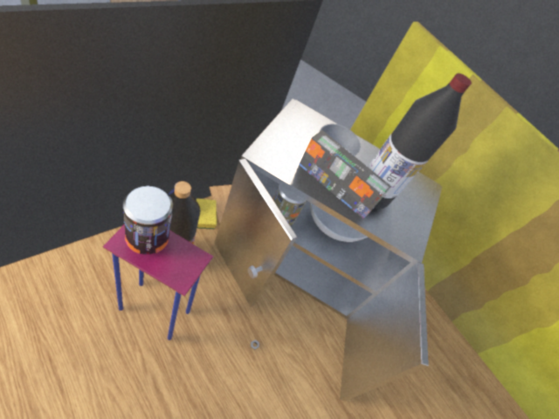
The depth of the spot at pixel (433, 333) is 111.0 centimetres.
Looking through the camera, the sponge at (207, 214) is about 109.1 centimetres away.
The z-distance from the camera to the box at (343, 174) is 77.2 centimetres.
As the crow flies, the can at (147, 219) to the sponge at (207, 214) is 49.1 centimetres.
